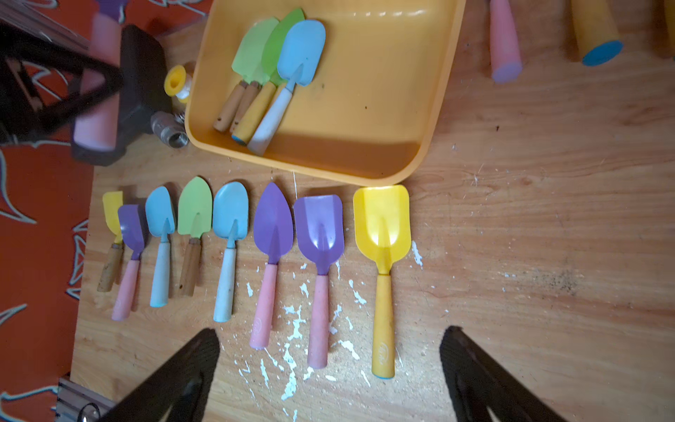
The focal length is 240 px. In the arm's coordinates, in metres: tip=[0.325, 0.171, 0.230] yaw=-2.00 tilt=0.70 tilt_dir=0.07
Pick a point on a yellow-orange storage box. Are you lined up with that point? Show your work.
Yellow-orange storage box: pixel (383, 91)
Going straight down, the gripper lands at: (397, 274)
Gap right in the image ≈ -0.011 m
Gap up in the image ≈ 0.226 m
Image right, in the arm's axes = (cos(yaw), sin(yaw)) = (cos(-2.00), sin(-2.00)) = (-0.416, -0.909)
Image up, in the arm's axes = (-sin(yaw), cos(yaw)) = (0.909, -0.416)
Move = gap right × image right + gap up × image up = -0.011 × (-0.416, -0.909) + 0.226 × (0.909, -0.416) = (0.210, -0.084) m
Target = tip + move = (0.325, 0.171) + (0.210, -0.084) = (0.535, 0.087) m
Length of the move = √(0.210² + (-0.084)²) = 0.226 m
Lined up (within 0.02 m)? 0.226 ≥ 0.02, so no
